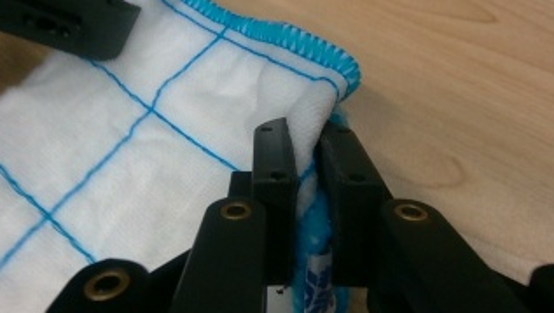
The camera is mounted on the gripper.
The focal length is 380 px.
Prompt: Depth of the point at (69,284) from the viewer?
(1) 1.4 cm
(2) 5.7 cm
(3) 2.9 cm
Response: 2

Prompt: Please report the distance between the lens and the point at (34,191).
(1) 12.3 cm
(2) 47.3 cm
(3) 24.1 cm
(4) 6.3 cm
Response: 1

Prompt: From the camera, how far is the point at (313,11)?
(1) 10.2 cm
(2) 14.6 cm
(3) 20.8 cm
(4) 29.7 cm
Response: 2

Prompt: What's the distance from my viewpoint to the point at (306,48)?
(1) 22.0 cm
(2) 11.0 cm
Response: 2

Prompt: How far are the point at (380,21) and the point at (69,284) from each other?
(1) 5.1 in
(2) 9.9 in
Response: 1

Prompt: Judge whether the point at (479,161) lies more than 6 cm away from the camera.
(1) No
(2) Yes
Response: 2

